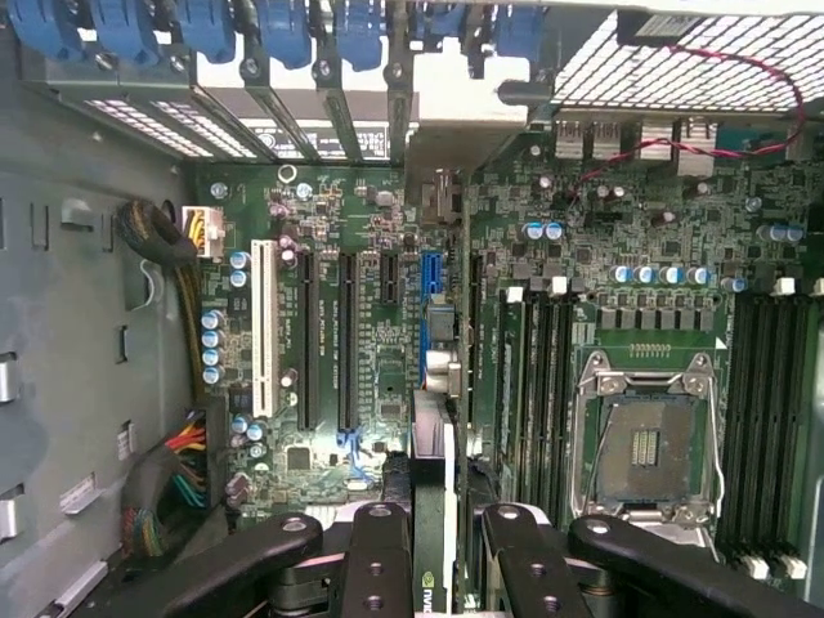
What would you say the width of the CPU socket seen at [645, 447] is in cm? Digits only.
7.8
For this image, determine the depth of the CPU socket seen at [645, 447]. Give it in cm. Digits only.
26.7
